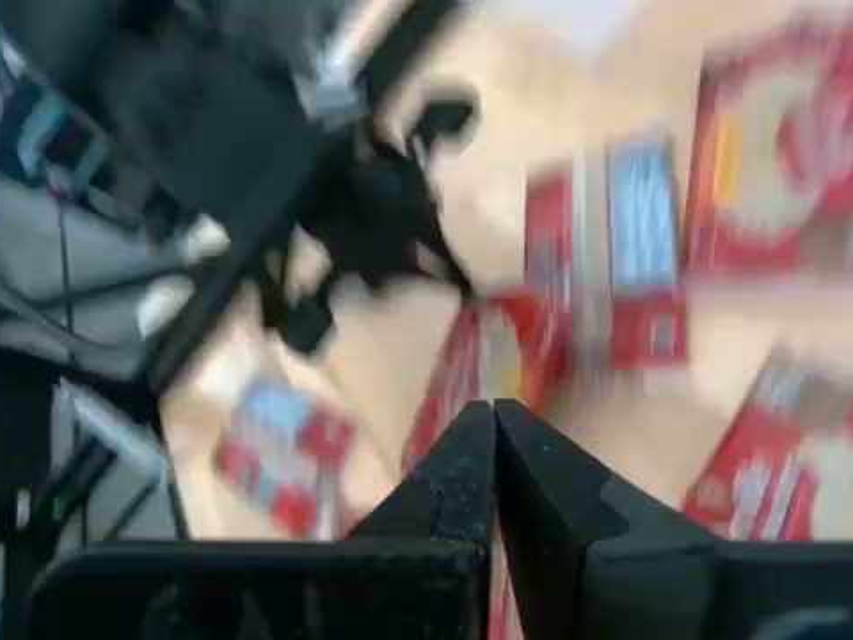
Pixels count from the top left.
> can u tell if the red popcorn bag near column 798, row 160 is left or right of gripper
Going by the photo, right.
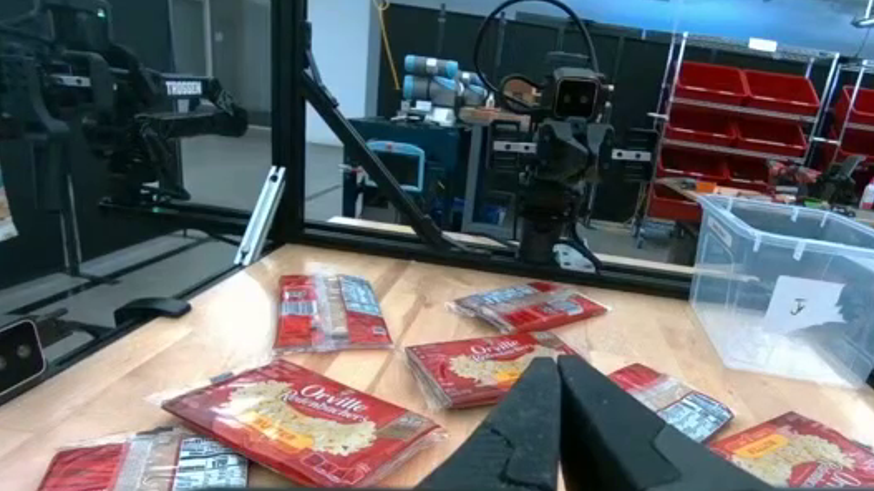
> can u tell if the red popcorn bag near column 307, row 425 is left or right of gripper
Going by the photo, left.
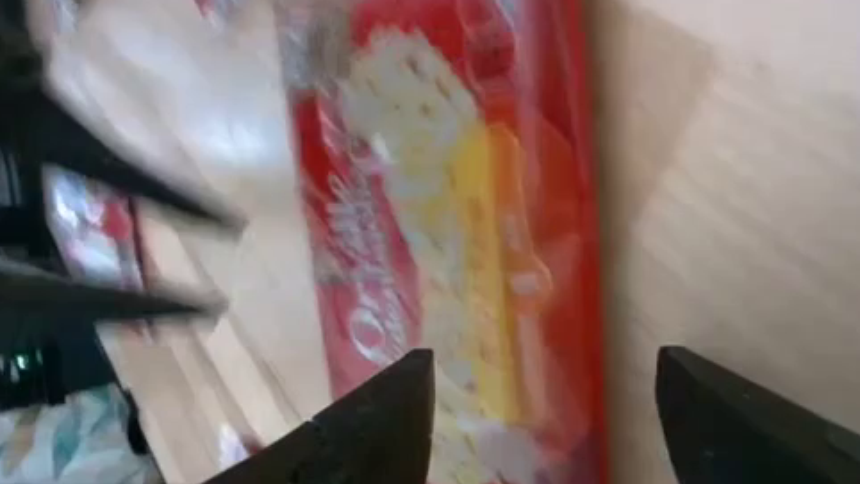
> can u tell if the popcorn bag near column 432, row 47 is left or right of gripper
Going by the photo, left.
